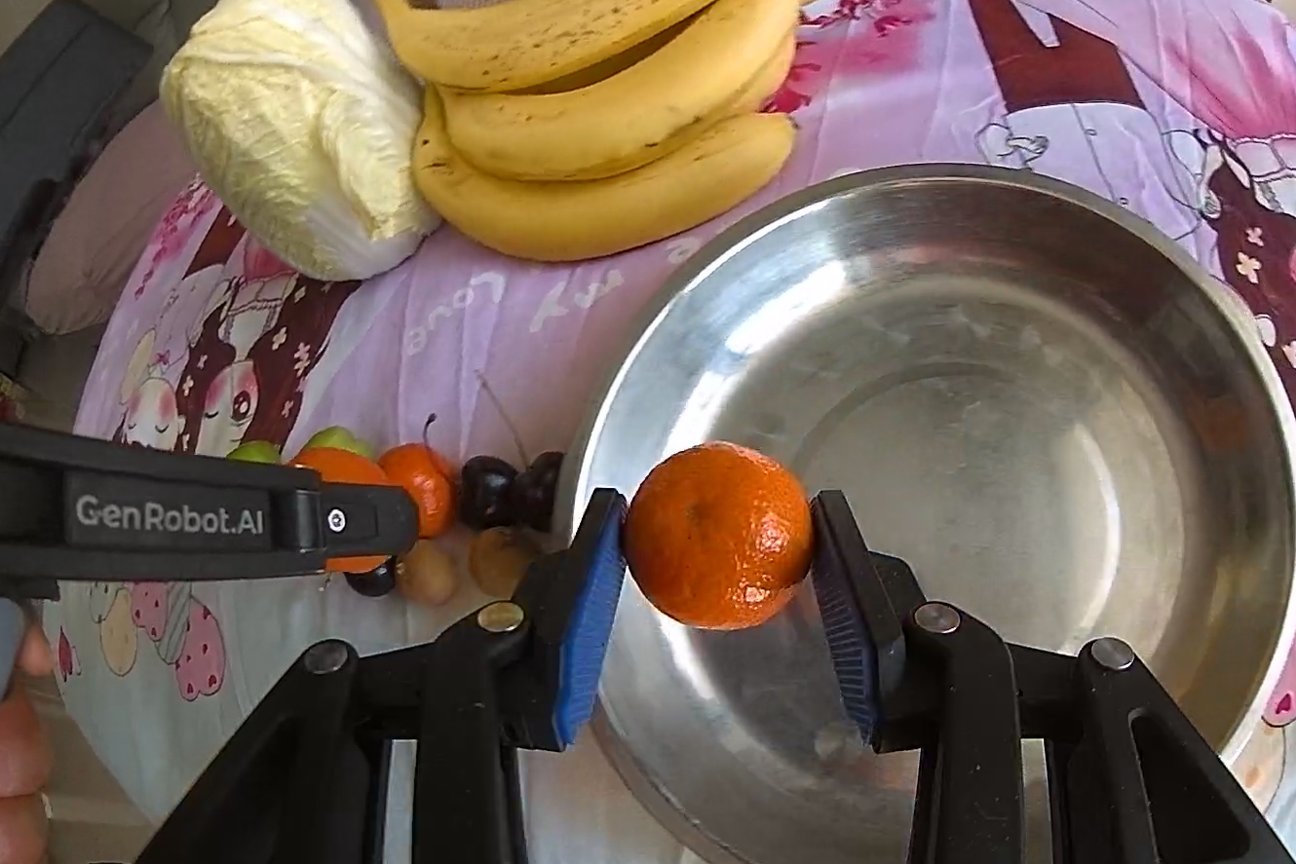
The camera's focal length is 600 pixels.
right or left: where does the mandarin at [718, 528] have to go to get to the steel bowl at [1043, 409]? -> right
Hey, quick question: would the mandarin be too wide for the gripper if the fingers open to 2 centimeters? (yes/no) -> yes
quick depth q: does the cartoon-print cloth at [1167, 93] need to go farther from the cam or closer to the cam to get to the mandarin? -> closer
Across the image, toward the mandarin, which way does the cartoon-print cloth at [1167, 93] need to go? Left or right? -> left
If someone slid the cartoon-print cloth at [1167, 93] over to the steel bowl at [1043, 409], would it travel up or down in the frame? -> down
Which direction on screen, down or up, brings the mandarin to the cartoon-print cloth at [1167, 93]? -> up
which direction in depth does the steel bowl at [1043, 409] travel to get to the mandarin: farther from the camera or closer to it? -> closer
